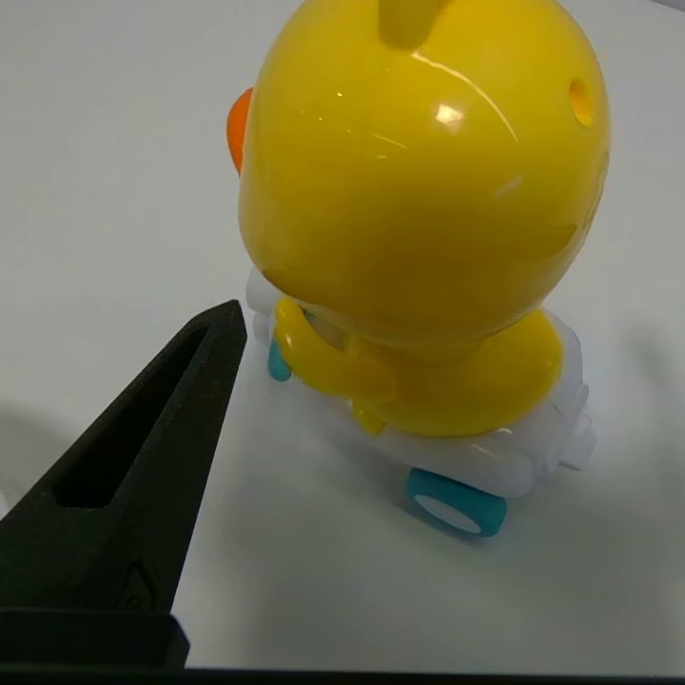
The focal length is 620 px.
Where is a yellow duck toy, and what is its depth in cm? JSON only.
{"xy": [419, 127], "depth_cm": 7.6}
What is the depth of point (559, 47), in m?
0.081
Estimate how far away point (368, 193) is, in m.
0.079
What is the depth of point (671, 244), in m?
0.212
